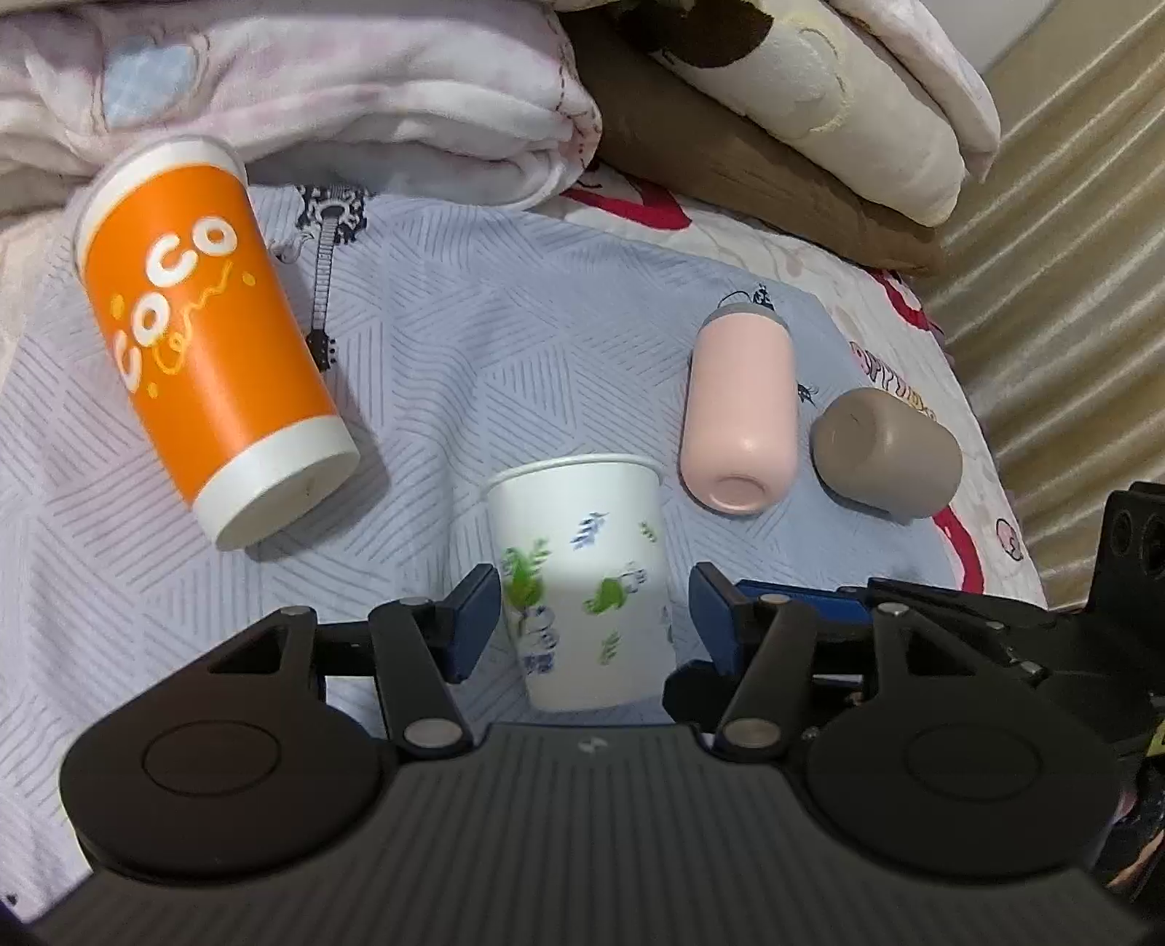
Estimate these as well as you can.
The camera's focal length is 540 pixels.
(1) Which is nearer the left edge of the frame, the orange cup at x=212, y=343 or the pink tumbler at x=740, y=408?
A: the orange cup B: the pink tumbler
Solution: A
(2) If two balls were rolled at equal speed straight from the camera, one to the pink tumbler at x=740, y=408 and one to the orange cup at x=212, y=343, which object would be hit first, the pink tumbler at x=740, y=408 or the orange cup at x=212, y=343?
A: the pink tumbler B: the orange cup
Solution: B
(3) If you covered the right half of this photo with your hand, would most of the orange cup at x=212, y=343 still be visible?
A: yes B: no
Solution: A
